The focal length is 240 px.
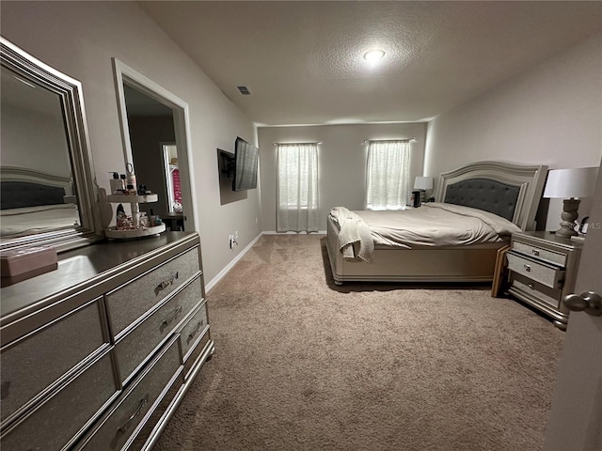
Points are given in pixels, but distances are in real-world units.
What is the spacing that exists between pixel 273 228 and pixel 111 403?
4.75 meters

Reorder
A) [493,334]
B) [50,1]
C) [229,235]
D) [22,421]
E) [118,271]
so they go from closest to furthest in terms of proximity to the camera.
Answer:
[22,421], [118,271], [50,1], [493,334], [229,235]

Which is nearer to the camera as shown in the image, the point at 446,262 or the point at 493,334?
the point at 493,334

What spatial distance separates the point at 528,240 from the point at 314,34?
101 inches

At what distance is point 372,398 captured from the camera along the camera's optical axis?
51.9 inches

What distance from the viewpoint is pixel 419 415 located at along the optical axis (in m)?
1.22

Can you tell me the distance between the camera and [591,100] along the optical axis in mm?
2008

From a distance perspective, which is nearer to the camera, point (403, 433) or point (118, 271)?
point (118, 271)

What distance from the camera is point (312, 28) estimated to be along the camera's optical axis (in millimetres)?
1920

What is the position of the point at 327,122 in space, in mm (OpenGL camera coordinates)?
(540, 2074, -4828)

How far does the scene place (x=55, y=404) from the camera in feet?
2.16

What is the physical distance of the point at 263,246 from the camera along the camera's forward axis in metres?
4.45

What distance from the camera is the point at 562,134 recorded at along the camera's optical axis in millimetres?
2270

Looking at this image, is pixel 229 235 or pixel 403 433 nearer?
pixel 403 433

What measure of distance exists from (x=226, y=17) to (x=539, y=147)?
321cm

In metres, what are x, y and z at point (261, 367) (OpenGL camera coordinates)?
(-0.25, -0.92, -1.54)

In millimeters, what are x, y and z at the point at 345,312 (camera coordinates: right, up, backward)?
(403, -784, -2160)

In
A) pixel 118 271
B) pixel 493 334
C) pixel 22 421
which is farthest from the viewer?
pixel 493 334

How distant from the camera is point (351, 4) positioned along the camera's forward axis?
167 centimetres

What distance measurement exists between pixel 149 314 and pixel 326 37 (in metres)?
2.37

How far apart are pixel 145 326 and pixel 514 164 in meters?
3.72

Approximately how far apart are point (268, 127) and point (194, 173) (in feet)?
10.3

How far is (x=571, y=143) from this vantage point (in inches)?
86.0
